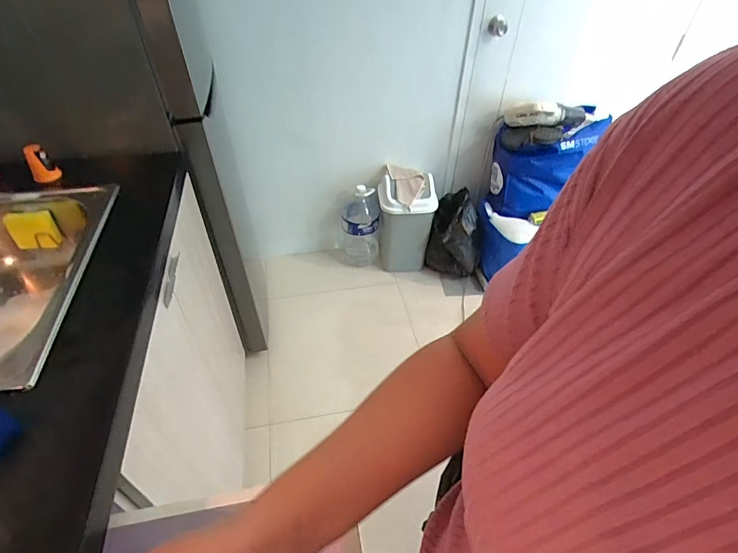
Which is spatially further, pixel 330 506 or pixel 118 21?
pixel 118 21

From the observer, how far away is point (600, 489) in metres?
0.19

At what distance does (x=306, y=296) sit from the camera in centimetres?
173.9

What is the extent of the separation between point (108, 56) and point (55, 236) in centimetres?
39.3

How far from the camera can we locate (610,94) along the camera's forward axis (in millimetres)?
1556

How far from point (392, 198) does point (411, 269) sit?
372 mm

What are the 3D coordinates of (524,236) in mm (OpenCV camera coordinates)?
(616, -160, 1646)

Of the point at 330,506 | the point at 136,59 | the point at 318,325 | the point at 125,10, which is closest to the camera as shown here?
the point at 330,506

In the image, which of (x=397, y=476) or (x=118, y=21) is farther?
(x=118, y=21)

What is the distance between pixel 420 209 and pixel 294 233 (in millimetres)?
612

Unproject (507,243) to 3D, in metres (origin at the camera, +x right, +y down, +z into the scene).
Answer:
(0.570, -0.135, 1.713)

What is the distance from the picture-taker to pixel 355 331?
5.661 feet

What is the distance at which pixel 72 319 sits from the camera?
590 millimetres

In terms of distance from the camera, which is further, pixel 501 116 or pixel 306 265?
pixel 306 265

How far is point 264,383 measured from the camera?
4.718 feet

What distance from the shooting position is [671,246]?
0.567 feet

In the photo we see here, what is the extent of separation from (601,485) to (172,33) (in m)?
1.10

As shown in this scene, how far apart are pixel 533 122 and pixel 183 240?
1236 millimetres

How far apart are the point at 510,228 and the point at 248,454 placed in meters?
1.25

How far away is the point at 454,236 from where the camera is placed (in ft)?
5.57

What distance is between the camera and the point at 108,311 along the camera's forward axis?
2.109 feet

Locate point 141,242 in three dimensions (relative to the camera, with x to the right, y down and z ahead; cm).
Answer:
(-44.5, -6.7, 81.4)

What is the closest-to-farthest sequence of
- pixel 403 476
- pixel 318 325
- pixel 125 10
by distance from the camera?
pixel 403 476 < pixel 125 10 < pixel 318 325
